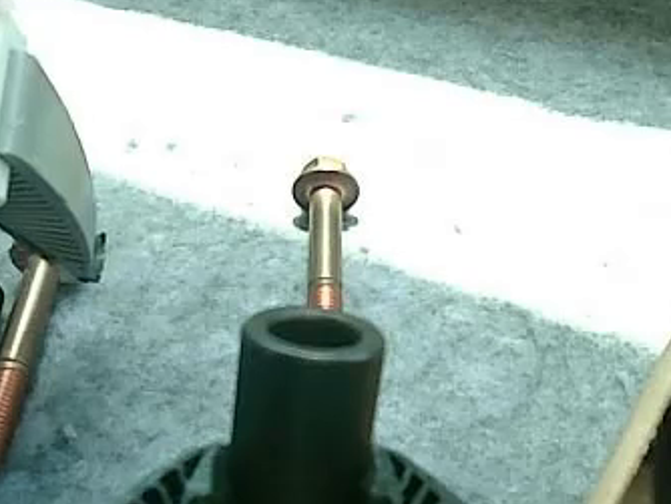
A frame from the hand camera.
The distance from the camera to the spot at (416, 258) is 27cm.
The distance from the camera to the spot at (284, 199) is 29cm.
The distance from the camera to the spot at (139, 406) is 23cm.
